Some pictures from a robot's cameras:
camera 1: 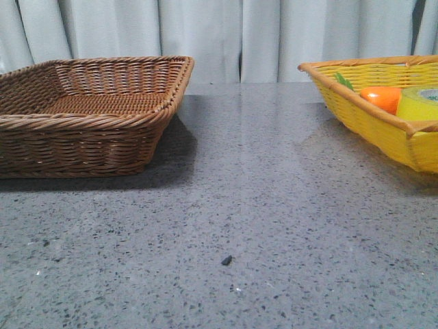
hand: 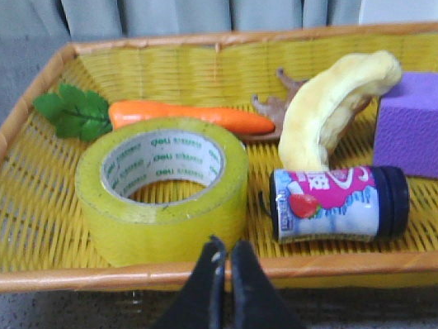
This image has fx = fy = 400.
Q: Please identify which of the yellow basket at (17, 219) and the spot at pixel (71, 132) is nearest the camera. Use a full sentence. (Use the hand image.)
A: Measured from the camera, the closer of the yellow basket at (17, 219) and the spot at pixel (71, 132) is the yellow basket at (17, 219).
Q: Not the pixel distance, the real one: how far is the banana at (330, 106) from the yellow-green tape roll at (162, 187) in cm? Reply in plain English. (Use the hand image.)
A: Straight-line distance, the banana at (330, 106) to the yellow-green tape roll at (162, 187): 14 cm.
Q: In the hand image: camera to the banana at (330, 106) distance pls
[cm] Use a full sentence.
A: Seen from the camera, the banana at (330, 106) lies at a depth of 30 cm.
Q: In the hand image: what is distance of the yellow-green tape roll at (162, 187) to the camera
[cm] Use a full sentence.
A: The yellow-green tape roll at (162, 187) is at a depth of 32 cm.
